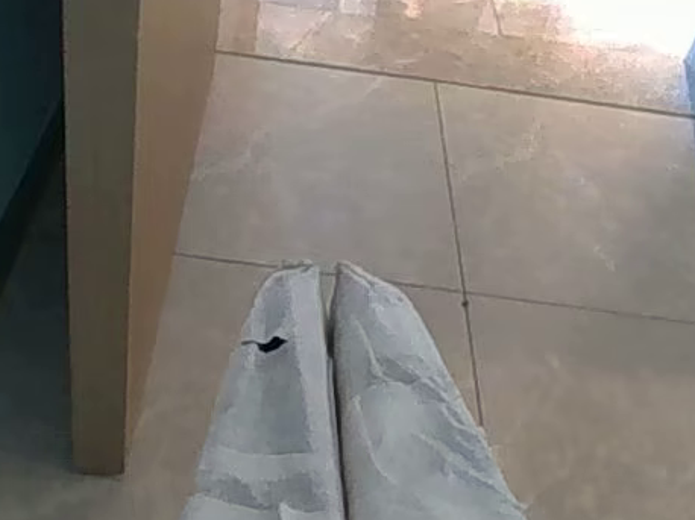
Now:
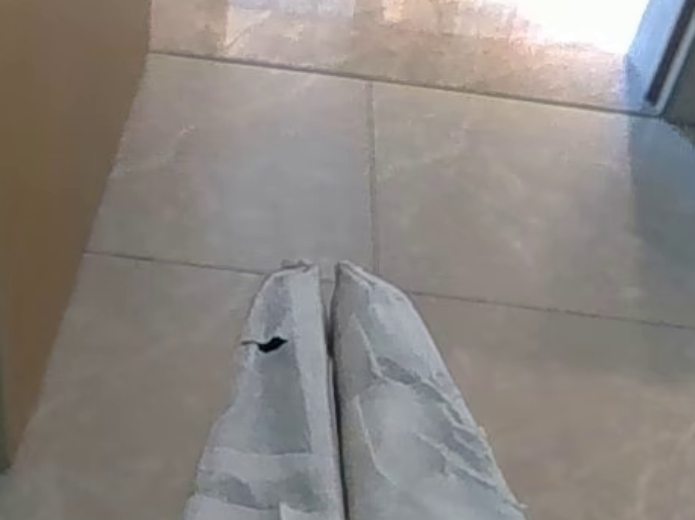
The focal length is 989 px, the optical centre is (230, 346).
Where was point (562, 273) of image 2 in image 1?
[644, 278]
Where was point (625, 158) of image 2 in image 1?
[694, 162]
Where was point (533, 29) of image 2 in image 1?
[592, 32]
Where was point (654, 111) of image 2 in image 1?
out of view
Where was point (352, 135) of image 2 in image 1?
[424, 138]
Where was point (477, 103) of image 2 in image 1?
[543, 106]
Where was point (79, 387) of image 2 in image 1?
[181, 391]
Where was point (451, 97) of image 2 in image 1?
[517, 100]
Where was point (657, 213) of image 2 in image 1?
out of view
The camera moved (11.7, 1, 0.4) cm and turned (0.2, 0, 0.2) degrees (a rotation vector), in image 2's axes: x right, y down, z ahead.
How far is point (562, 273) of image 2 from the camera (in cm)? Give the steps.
Same point in image 1: (644, 278)
Lens distortion: small
Corrected for the turn = (644, 278) rotated by (-0.2, 0, -0.2) degrees = (644, 280)
Disparity in x = 644 - 562 = 82 px
Pixels from centre = 644 - 230 = 414 px
Depth = (focal length * move right - pixels from centre * move ahead) / disparity = (989 * 11.7 - 414 * 0.4) / 82 = (11571.3 - 165.6) / 82 = 11405.7 / 82 = 139.1 cm
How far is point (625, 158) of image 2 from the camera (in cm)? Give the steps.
Same point in image 1: (694, 162)
Lens distortion: small
Corrected for the turn = (694, 162) rotated by (-0.2, 0, -0.2) degrees = (693, 164)
Disparity in x = 693 - 625 = 68 px
Pixels from centre = 693 - 230 = 463 px
Depth = (focal length * move right - pixels from centre * move ahead) / disparity = (989 * 11.7 - 463 * 0.4) / 68 = (11571.3 - 185.2) / 68 = 11386.1 / 68 = 167.4 cm
